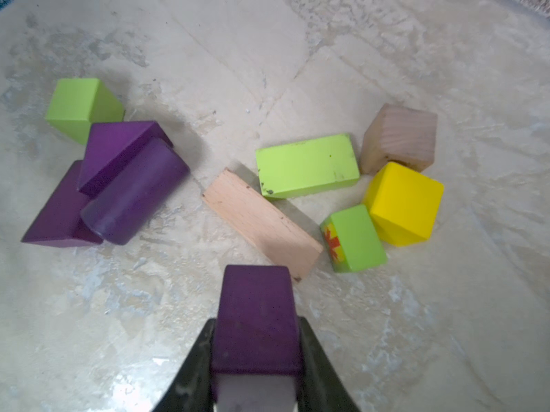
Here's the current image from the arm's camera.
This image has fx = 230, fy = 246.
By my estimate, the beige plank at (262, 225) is 13 centimetres from the camera.
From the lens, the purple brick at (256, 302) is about 9 centimetres away.
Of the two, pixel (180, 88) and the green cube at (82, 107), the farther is pixel (180, 88).
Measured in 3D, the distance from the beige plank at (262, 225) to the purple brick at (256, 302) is 5 centimetres.
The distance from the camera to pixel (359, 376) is 13 centimetres.
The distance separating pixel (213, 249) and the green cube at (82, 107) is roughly 12 centimetres.
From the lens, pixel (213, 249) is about 14 centimetres away.
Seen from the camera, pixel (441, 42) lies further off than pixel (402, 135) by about 6 centimetres.
